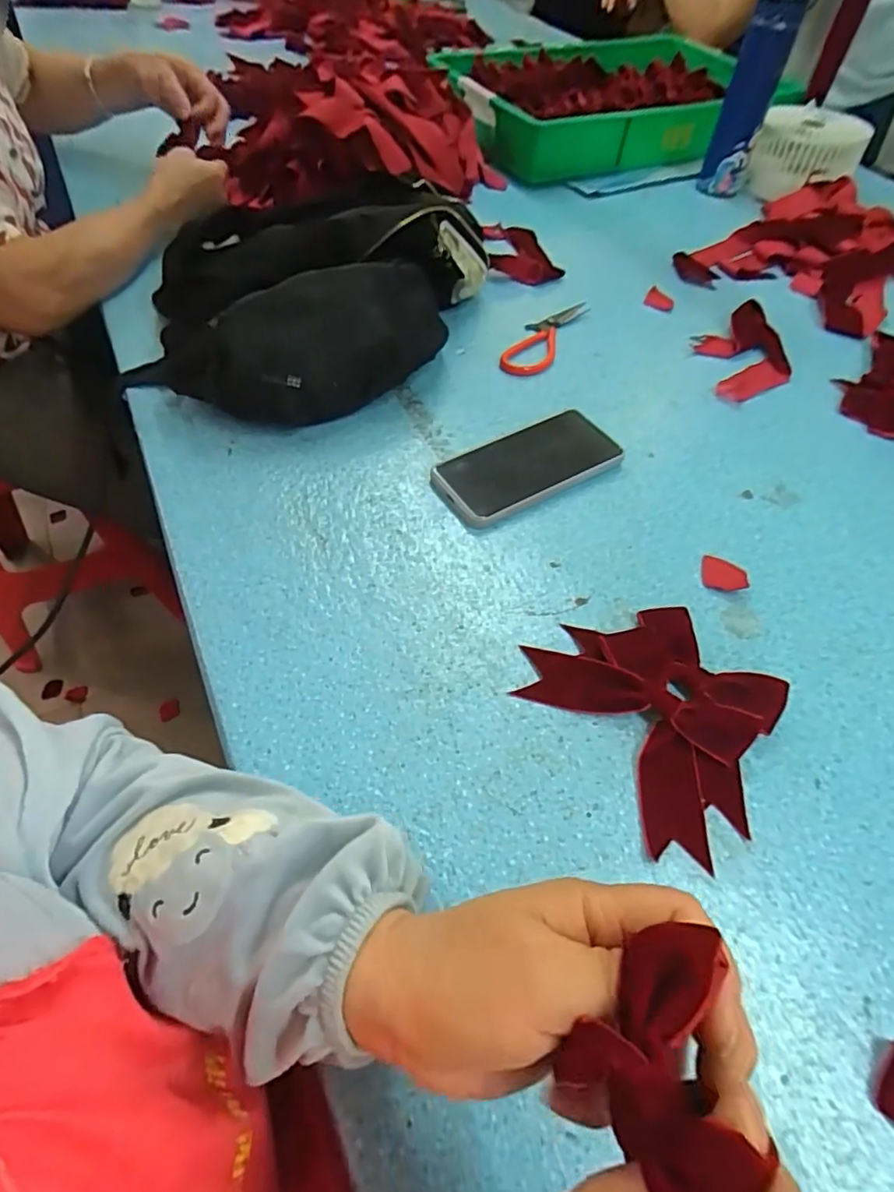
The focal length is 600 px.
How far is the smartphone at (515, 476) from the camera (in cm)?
53.4
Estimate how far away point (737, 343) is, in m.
0.646
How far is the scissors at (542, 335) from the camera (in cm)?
66.8
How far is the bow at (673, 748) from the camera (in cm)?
39.2
